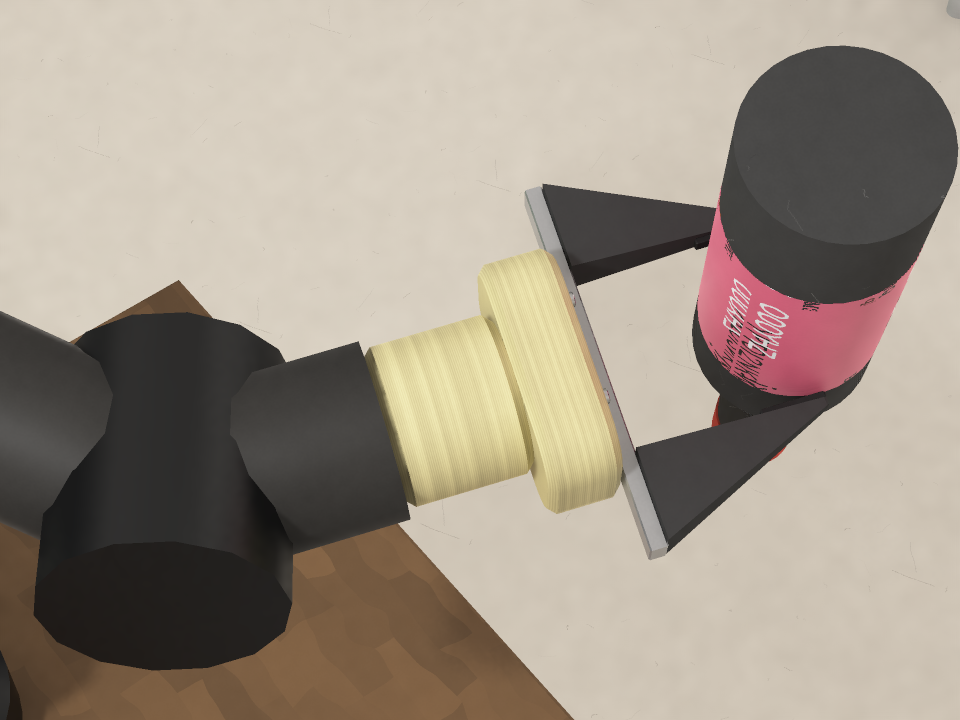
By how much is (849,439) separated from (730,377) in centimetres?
142.5

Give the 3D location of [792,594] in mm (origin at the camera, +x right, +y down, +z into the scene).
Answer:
(307, 231, 1899)

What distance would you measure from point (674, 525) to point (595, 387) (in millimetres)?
49

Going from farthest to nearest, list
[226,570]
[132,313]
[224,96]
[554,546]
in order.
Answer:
1. [224,96]
2. [554,546]
3. [132,313]
4. [226,570]

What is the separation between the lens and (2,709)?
2.661ft

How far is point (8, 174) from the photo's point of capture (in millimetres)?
2242

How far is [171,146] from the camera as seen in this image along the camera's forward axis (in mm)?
2268

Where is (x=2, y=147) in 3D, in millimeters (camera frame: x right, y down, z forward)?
(-561, -249, 2268)

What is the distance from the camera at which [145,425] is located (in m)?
0.577

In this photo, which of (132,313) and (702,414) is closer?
(132,313)

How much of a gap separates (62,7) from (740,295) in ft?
6.515

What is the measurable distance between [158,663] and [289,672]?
0.829 ft

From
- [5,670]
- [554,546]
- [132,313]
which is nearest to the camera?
[5,670]

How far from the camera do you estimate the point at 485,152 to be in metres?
2.260

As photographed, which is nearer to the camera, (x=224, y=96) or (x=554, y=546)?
(x=554, y=546)

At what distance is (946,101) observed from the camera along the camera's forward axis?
230.7 centimetres

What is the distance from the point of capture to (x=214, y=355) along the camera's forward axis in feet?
1.961

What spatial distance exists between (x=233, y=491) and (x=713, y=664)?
1.340m

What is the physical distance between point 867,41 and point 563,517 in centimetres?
79.2

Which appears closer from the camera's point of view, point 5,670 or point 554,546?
point 5,670

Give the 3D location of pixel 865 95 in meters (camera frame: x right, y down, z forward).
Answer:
(0.104, -0.072, 0.524)

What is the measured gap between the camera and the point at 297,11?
2406mm

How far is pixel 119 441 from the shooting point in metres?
0.574
